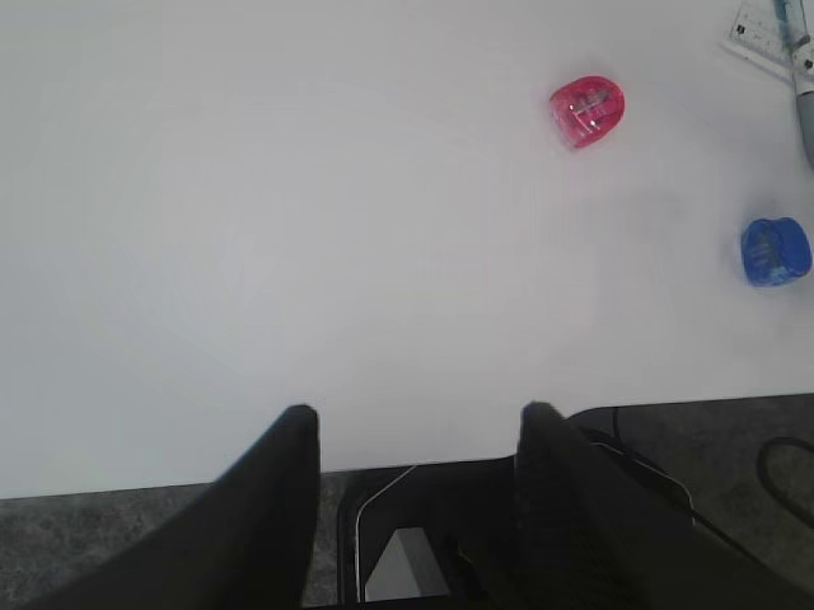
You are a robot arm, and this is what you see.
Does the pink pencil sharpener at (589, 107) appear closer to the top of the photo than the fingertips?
yep

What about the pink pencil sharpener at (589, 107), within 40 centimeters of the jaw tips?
yep

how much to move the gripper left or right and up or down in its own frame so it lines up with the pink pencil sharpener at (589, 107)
10.3 centimeters to the right, 3.7 centimeters up

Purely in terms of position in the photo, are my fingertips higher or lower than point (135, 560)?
higher

